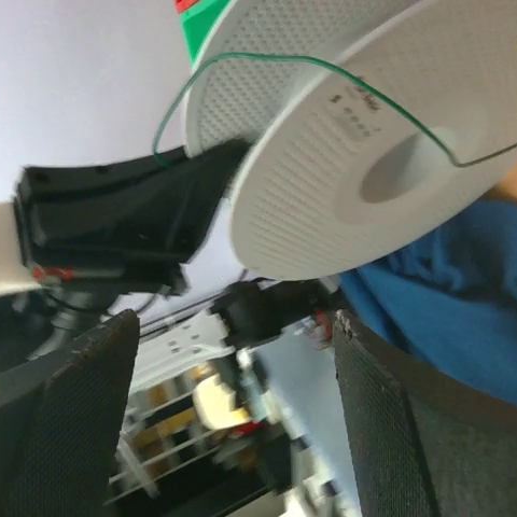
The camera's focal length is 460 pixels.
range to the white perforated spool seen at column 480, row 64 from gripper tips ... 14.3 cm.
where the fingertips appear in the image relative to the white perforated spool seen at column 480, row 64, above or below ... Below.
